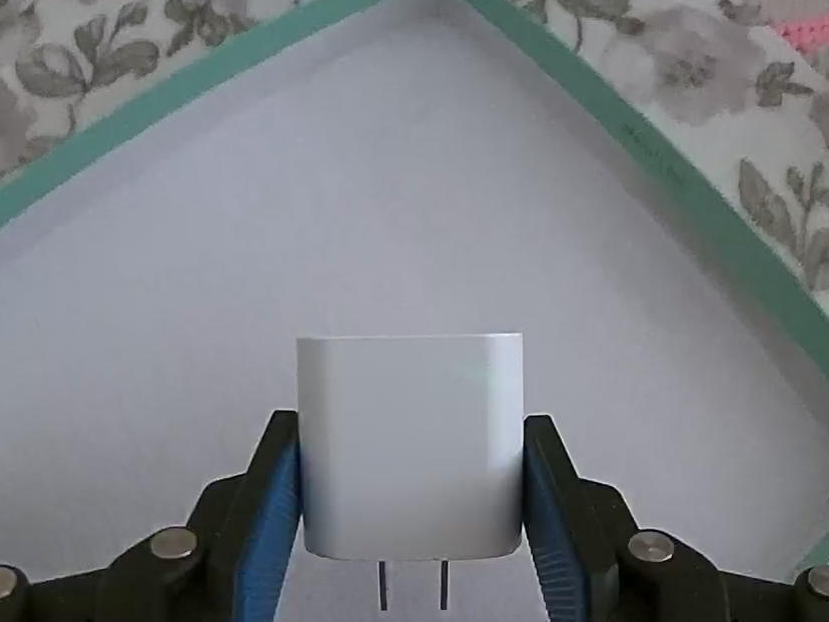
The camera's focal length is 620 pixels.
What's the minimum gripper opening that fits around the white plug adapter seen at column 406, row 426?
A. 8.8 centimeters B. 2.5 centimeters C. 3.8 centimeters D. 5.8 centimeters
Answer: C. 3.8 centimeters
